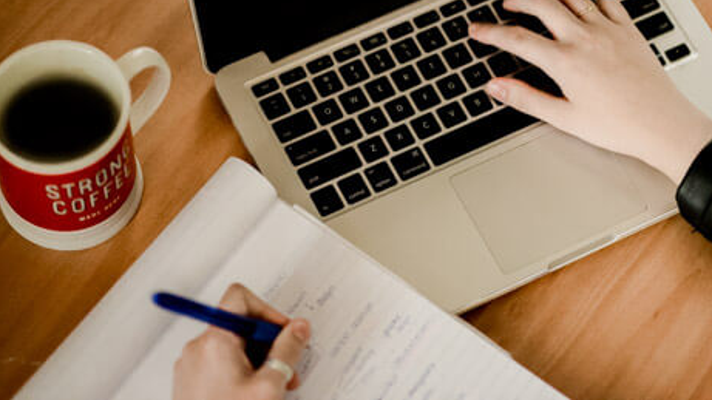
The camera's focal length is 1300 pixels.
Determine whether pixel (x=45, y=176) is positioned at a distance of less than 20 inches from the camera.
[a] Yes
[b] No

[b] No

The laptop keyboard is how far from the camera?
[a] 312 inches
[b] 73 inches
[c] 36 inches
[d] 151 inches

[c] 36 inches

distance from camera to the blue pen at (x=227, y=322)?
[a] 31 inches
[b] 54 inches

[a] 31 inches

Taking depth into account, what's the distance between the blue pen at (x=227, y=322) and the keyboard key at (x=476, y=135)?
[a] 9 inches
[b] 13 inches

[a] 9 inches

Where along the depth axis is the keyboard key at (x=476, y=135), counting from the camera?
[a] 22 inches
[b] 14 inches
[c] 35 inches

[c] 35 inches

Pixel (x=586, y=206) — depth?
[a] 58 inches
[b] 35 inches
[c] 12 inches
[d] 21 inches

[b] 35 inches

